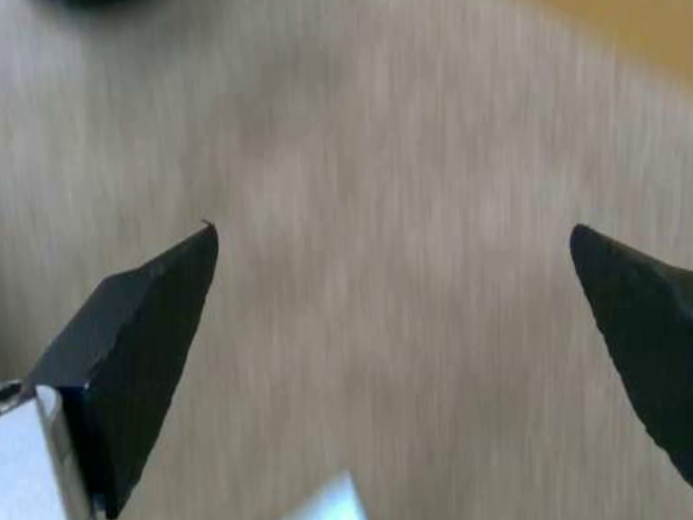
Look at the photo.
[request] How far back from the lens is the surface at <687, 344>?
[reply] Roughly 3.3 inches from the viewpoint.
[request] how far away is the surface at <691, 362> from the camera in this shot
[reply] The surface at <691, 362> sits about 3.2 inches away.
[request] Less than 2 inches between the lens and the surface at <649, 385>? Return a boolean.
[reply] false
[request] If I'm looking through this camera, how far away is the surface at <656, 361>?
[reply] About 3.6 inches.
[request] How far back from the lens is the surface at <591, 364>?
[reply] That's 11.5 inches.
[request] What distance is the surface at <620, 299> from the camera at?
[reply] Its depth is about 4.0 inches.
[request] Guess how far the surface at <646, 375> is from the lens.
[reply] Somewhere near 3.7 inches.
